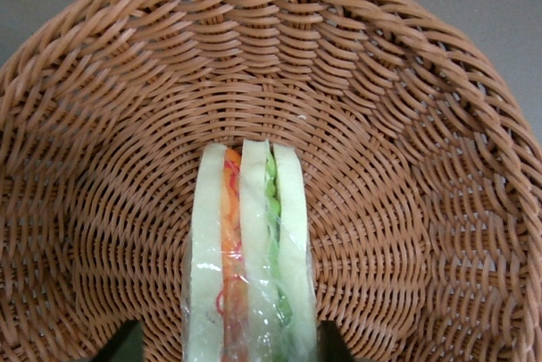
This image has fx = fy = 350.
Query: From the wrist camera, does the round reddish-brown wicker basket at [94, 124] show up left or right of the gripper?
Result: Left.
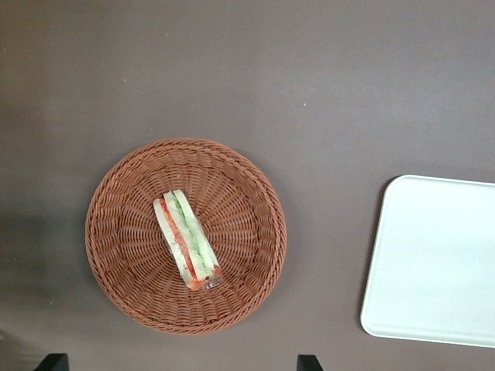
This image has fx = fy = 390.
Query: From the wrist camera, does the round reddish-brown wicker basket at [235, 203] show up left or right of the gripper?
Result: Right.
